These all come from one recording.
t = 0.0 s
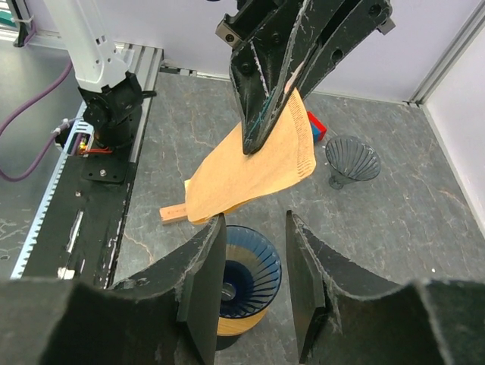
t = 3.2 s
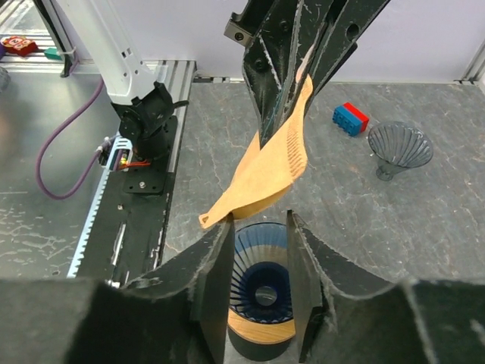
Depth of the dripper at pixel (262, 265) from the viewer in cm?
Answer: approx. 34.8 cm
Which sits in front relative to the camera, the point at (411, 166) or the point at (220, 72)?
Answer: the point at (411, 166)
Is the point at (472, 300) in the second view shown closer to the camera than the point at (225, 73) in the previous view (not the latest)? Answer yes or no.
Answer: yes
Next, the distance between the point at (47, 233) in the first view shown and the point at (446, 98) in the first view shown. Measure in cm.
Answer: approx. 93.7 cm
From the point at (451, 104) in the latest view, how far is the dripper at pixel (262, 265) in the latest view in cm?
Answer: approx. 64.9 cm
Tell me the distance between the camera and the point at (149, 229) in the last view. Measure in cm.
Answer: approx. 54.1 cm
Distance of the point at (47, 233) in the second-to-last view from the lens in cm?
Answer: approx. 51.1 cm
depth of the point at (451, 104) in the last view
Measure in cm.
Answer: approx. 72.1 cm
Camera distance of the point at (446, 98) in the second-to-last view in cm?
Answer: approx. 82.8 cm
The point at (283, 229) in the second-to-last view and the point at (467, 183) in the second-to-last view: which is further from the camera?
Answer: the point at (467, 183) in the second-to-last view
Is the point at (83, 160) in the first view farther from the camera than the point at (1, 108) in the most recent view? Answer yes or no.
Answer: no
